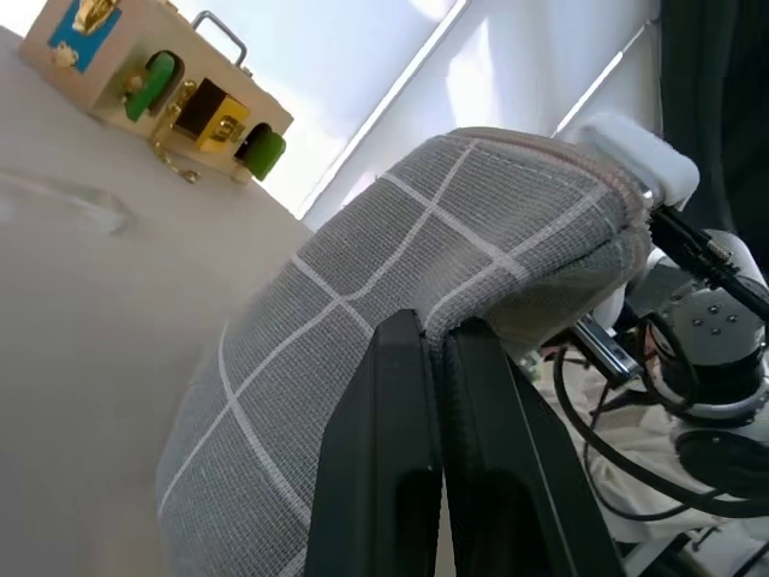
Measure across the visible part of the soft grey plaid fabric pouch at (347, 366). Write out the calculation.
True size ≈ 13.0 cm
Endpoints: (162, 534), (586, 152)
Size in pixels = sqrt((586 - 162)^2 + (534 - 152)^2) = 571 px
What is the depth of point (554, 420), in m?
0.068
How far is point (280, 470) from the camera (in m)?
0.099
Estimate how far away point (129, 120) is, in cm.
49.5
